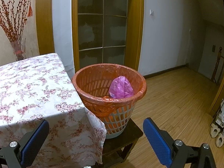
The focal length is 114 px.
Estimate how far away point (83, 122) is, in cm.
29.9
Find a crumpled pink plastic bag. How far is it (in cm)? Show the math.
Location: (121, 87)
Edges: (109, 94), (130, 83)
Apparent size = √((130 - 109)² + (94 - 83)²) = 24 px
Actual size ≈ 11.4 cm
Depth = focal length · actual size / apparent size = 114 · 11.4 / 24 = 54.2 cm
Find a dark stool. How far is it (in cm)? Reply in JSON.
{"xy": [122, 139], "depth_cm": 49.7}
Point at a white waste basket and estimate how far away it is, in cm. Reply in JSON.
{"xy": [116, 116], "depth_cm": 38.0}
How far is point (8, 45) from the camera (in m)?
0.815
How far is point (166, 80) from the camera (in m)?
2.013
